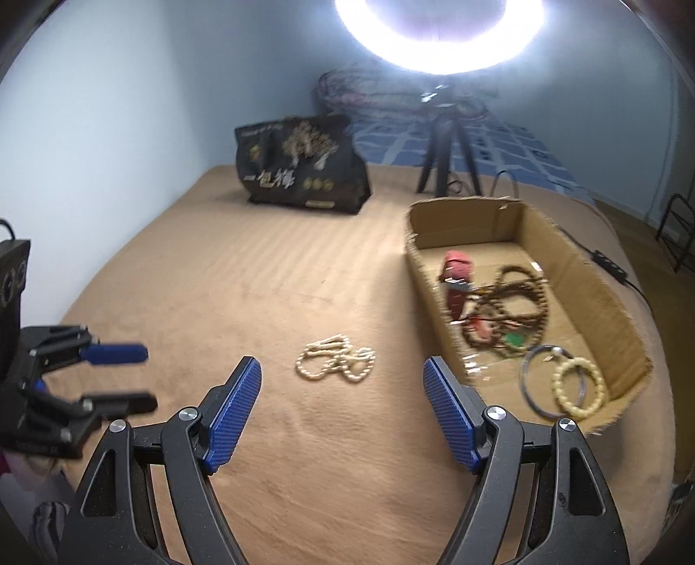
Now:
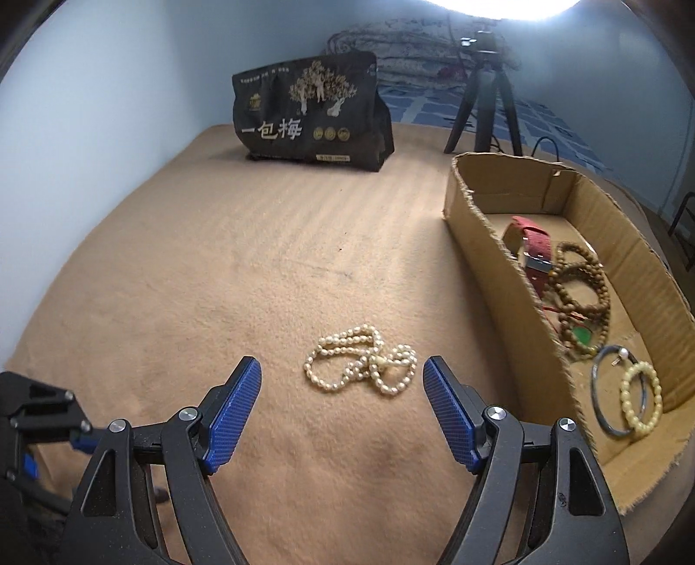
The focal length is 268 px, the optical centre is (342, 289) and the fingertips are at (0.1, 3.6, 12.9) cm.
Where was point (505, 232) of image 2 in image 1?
[442, 263]
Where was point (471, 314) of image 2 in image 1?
[417, 325]
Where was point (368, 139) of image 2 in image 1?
[348, 188]
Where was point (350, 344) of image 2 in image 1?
[328, 348]
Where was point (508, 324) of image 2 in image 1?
[439, 331]
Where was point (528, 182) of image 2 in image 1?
[477, 217]
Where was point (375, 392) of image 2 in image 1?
[345, 379]
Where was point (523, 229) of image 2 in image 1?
[448, 261]
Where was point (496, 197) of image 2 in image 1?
[446, 232]
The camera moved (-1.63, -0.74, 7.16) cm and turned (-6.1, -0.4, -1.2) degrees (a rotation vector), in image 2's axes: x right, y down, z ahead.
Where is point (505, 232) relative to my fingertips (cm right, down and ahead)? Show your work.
In image 1: (442, 263)
Lens distortion: too large to triangulate
Estimated depth ≈ 15.4 cm
Right of the camera ≈ 11.1 cm
Down from the camera ≈ -3.8 cm
From the fingertips = (right, down, depth) - fingertips = (11.1, -3.8, 15.4) - (0.1, 3.6, 12.9) = (11.0, -7.4, 2.5) cm
Between the fingers? no
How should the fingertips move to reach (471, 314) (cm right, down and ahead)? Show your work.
In image 1: (417, 325)
Lens distortion: too large to triangulate
Estimated depth ≈ 16.4 cm
Right of the camera ≈ 8.6 cm
Down from the camera ≈ 1.7 cm
From the fingertips = (right, down, depth) - fingertips = (8.6, 1.7, 16.4) - (0.1, 3.6, 12.9) = (8.5, -1.9, 3.5) cm
Between the fingers? no
